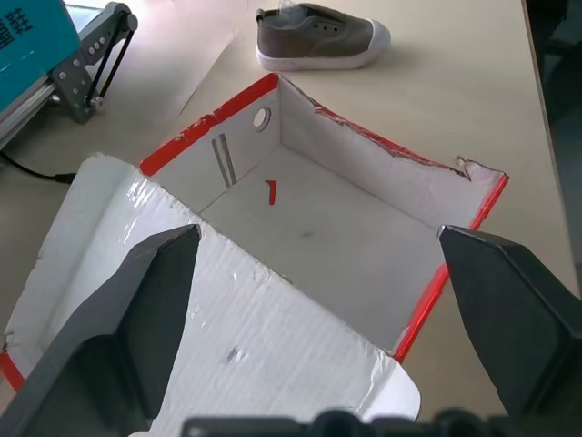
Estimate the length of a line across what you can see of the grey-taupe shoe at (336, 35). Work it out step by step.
Actual span: about 15.8 cm
Opposite edges: (258, 38), (389, 34)
Apparent span = sqrt((389 - 258)^2 + (38 - 34)^2) = 131 px
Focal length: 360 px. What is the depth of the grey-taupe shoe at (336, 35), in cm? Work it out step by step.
Depth = focal length * actual span / apparent span = 360 * 15.8 / 131 = 43.4 cm
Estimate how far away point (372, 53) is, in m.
0.422
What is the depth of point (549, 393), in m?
0.064
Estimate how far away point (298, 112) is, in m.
0.300
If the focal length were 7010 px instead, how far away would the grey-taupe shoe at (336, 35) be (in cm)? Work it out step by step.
Depth = focal length * actual span / apparent span = 7010 * 15.8 / 131 = 845.5 cm
